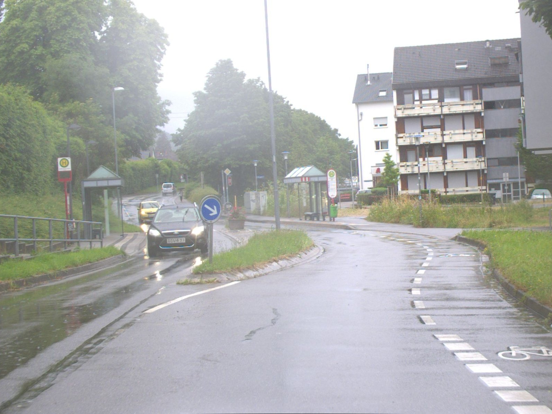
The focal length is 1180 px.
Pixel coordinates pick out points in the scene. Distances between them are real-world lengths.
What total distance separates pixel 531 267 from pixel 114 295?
291 inches

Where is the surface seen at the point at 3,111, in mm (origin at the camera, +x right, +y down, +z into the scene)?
(-9635, -3372, 41967)

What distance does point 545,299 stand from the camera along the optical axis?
598 inches

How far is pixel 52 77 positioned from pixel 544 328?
5990 cm

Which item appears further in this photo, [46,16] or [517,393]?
[46,16]

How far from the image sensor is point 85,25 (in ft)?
243

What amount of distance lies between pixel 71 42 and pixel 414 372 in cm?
6629

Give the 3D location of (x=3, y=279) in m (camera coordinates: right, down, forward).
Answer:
(-5.11, 1.36, 22.29)

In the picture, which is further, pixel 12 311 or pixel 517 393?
pixel 12 311

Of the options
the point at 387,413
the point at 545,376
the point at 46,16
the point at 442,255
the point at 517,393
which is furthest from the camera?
the point at 46,16

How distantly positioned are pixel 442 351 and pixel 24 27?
65518mm

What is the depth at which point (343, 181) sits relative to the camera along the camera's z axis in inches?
2572

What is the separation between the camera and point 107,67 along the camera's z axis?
3034 inches

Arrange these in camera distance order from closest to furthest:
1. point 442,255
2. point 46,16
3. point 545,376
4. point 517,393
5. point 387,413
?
1. point 387,413
2. point 517,393
3. point 545,376
4. point 442,255
5. point 46,16

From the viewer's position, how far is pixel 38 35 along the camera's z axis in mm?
74167

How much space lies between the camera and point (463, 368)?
10886mm

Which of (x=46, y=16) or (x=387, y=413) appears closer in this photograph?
(x=387, y=413)

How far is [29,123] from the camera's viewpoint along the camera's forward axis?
45214 millimetres

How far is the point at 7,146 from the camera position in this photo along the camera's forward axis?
42076 millimetres

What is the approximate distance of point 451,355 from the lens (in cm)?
1168

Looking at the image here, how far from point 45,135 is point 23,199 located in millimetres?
10291

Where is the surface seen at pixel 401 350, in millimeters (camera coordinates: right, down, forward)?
(1270, 1451, 12012)

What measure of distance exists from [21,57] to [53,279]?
171ft
